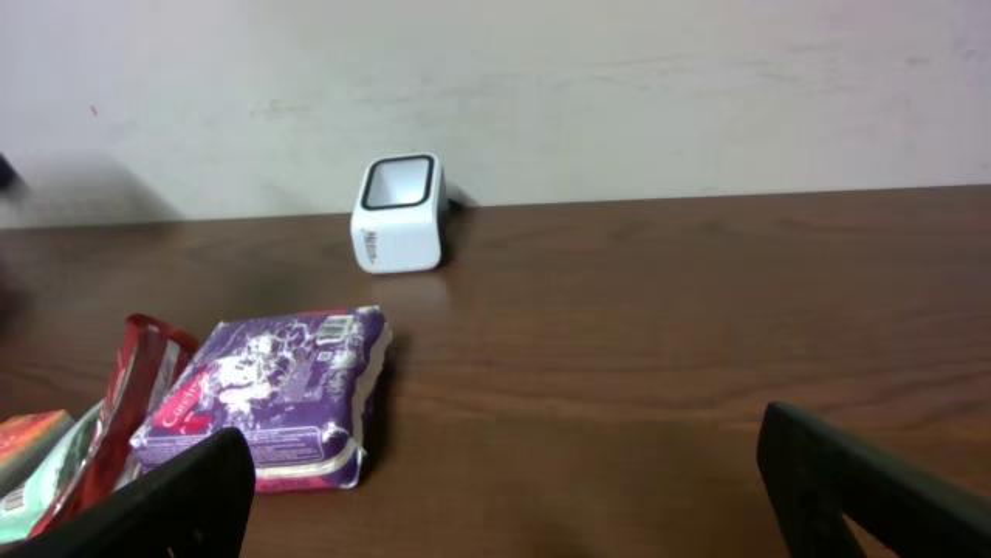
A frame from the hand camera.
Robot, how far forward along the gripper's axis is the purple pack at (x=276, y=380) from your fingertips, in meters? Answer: 0.17 meters
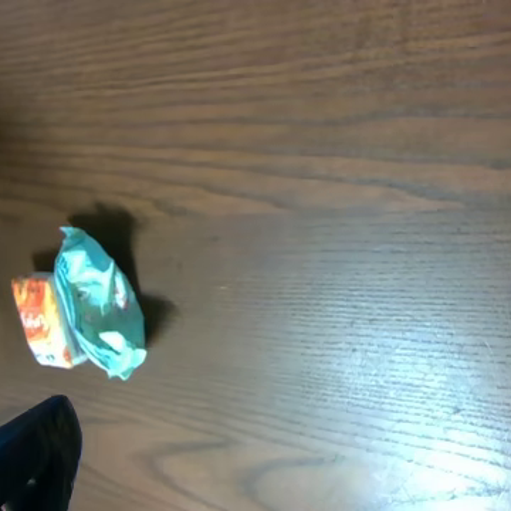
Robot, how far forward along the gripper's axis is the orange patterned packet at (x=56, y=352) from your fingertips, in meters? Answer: 0.22 meters
